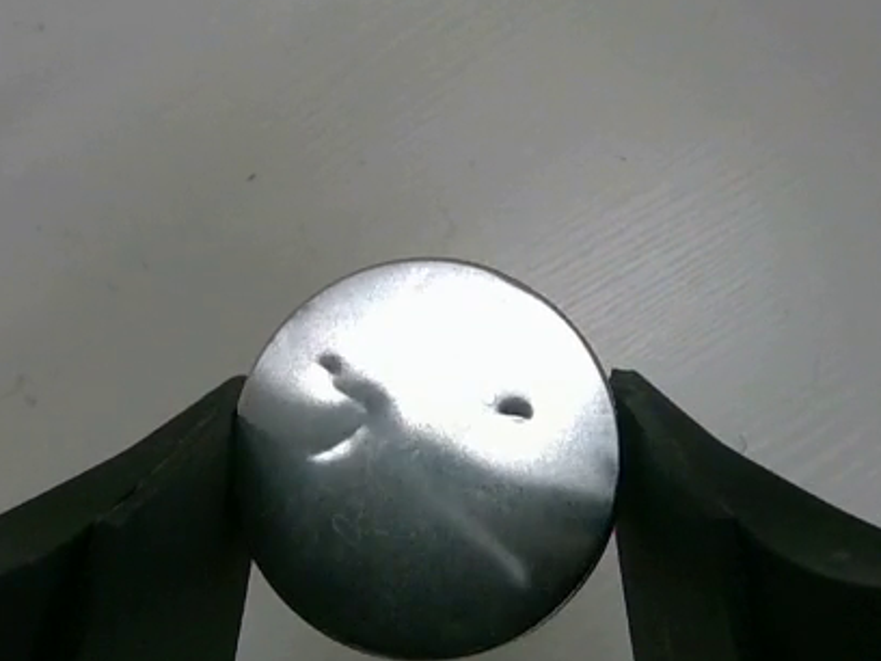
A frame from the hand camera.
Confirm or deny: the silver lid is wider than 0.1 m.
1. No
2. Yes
1
